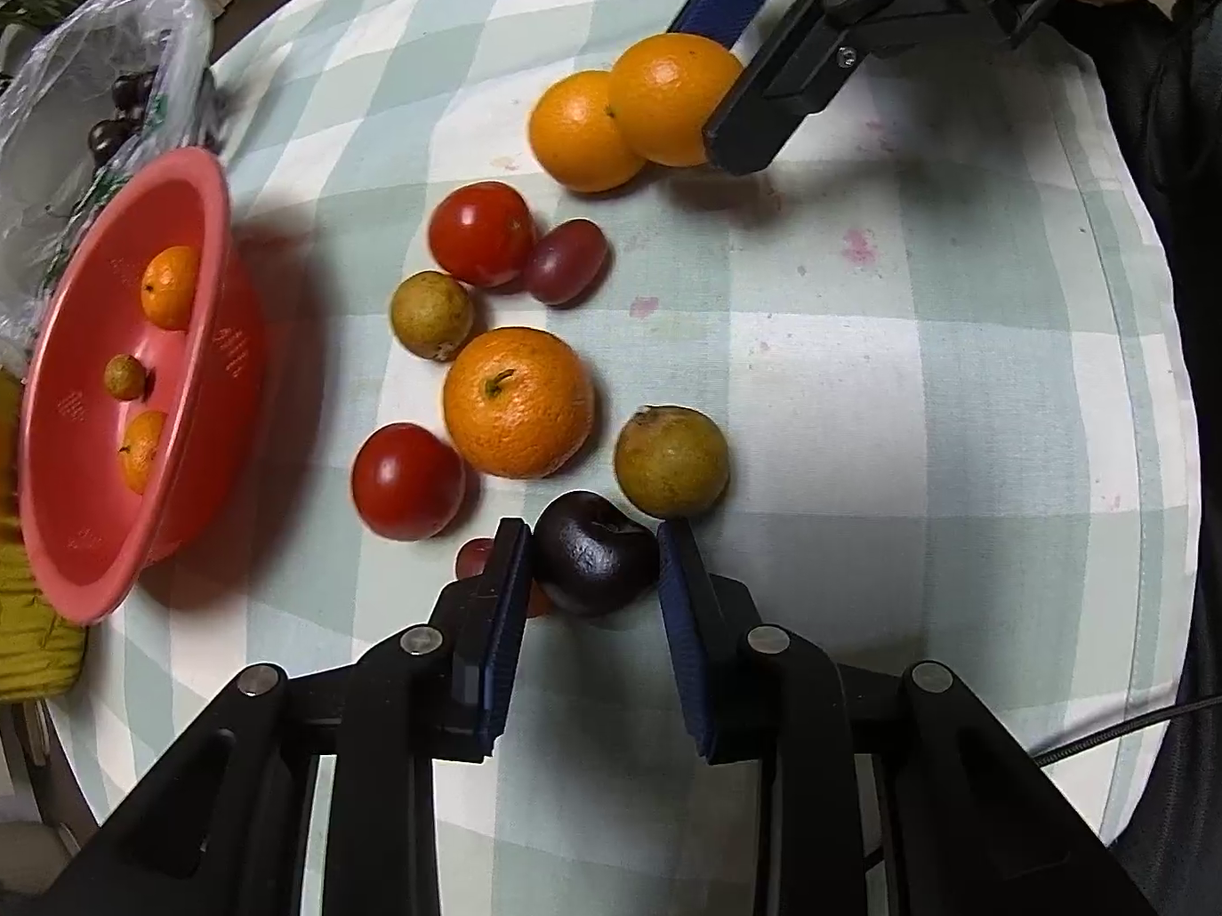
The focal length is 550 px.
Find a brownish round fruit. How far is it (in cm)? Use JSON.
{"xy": [671, 461], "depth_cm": 11.8}
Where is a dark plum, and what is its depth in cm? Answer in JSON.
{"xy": [597, 565], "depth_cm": 11.8}
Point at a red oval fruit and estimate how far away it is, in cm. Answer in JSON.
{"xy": [566, 261], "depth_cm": 14.9}
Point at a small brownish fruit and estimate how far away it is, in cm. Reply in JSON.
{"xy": [430, 314], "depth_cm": 14.8}
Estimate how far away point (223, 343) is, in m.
0.149
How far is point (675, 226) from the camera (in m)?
0.158
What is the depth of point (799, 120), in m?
0.109
